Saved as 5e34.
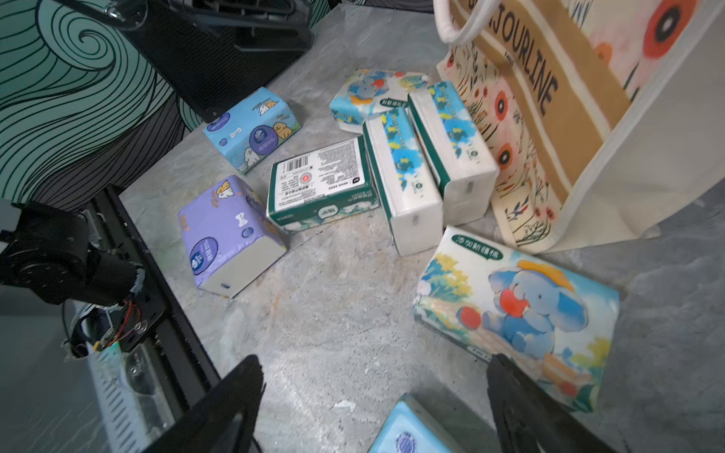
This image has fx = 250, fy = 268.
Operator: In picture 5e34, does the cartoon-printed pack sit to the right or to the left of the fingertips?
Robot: right
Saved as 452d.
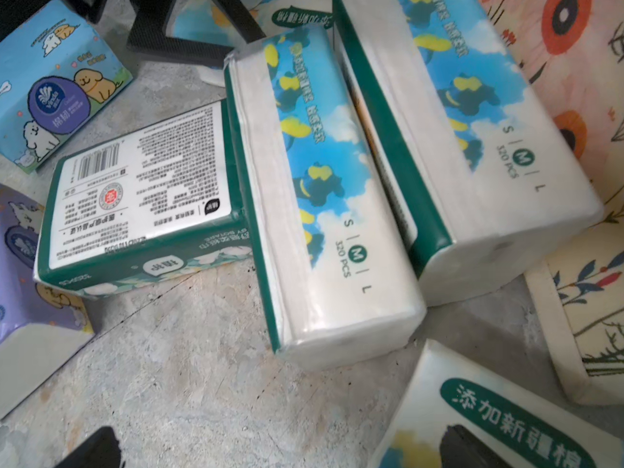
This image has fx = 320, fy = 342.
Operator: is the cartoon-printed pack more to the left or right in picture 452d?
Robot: left
